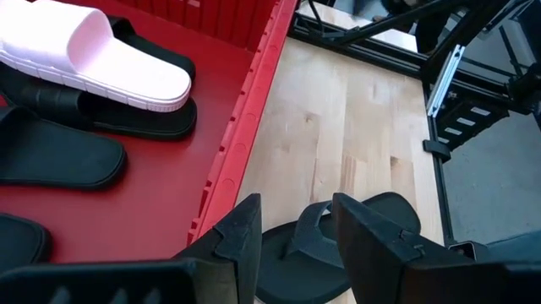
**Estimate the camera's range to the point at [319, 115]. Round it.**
Approximately 53 cm.

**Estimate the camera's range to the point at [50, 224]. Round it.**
Approximately 31 cm.

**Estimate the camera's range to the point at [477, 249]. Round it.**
Approximately 39 cm.

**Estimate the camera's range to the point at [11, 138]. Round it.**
Approximately 33 cm.

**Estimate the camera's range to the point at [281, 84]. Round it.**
Approximately 55 cm.

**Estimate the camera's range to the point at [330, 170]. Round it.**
Approximately 47 cm.

